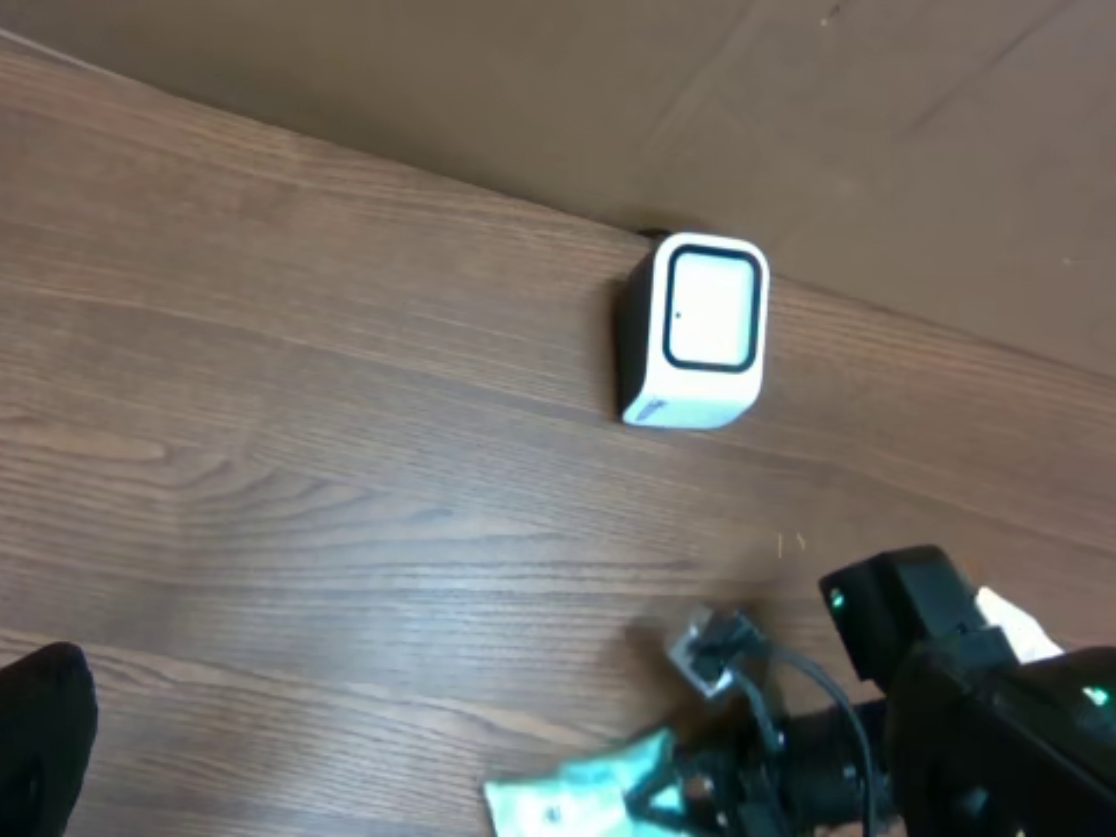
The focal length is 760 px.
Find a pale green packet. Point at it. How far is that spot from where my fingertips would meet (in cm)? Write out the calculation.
Where the fingertips would meet: at (474, 688), depth ≈ 9.5 cm
Pale green packet: at (566, 803), depth ≈ 47.2 cm
Ahead = object depth - fingertip depth = 47.2 - 9.5 = 37.7 cm
Right of the fingertips ≈ 5.4 cm
Down from the fingertips ≈ 20.6 cm
Distance = √(ahead² + right² + down²) = √(37.7² + 5.4² + 20.6²) = 43.3 cm
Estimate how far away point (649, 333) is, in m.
0.513
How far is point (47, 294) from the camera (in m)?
0.484
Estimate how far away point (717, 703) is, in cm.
51.3
